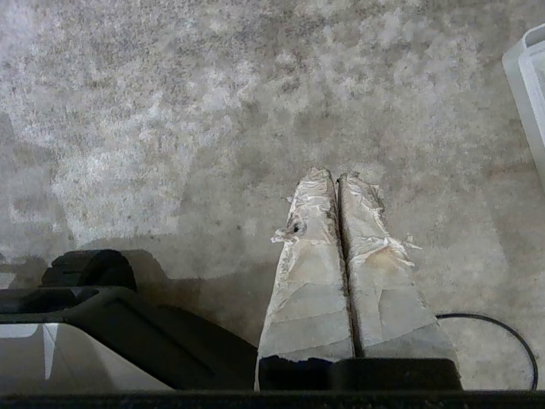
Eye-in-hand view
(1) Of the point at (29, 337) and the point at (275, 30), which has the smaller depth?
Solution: the point at (29, 337)
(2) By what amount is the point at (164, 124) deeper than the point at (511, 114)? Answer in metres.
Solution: 0.078 m
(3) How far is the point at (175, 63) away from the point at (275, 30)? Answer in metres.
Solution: 0.144 m
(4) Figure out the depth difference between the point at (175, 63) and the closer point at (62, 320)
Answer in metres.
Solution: 0.205 m
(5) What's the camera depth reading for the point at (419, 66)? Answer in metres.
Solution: 0.463 m
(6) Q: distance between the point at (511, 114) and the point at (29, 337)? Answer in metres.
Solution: 0.577 m
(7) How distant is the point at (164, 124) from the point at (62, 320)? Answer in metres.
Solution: 0.304 m
